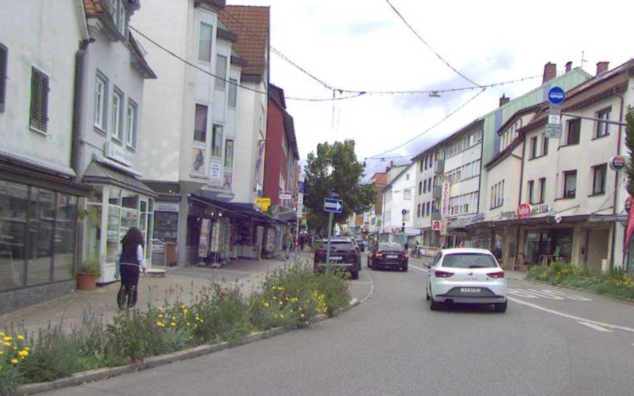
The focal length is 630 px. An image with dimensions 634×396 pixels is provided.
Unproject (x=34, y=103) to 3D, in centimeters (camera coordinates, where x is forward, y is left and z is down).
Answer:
(1284, 581, -186)

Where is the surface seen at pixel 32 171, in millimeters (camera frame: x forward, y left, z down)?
(11705, 5380, -488)

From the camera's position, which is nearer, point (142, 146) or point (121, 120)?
point (121, 120)

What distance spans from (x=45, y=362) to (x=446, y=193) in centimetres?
5969

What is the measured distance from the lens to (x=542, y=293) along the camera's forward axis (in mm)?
18515

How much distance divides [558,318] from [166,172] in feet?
51.9

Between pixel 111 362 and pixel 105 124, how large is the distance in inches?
461

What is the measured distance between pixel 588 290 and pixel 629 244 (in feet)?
39.6

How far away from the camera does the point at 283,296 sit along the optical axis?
11300mm

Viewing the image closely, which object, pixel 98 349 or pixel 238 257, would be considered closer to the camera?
pixel 98 349

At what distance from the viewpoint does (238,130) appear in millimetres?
36404

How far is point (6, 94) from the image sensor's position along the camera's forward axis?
38.1 ft

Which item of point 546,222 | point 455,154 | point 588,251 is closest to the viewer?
point 588,251

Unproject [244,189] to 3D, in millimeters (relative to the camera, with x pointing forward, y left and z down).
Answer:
(36198, 4230, -463)

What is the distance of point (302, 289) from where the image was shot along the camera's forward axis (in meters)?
11.8

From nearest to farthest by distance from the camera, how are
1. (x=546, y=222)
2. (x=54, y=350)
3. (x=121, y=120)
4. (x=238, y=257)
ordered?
(x=54, y=350)
(x=121, y=120)
(x=238, y=257)
(x=546, y=222)

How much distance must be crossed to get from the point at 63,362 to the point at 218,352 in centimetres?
208

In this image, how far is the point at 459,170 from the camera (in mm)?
60635

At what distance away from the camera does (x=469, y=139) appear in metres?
57.8

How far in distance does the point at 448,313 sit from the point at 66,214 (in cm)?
863

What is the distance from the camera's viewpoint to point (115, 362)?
714cm

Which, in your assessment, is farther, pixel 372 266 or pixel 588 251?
pixel 588 251

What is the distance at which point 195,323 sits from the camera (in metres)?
9.11
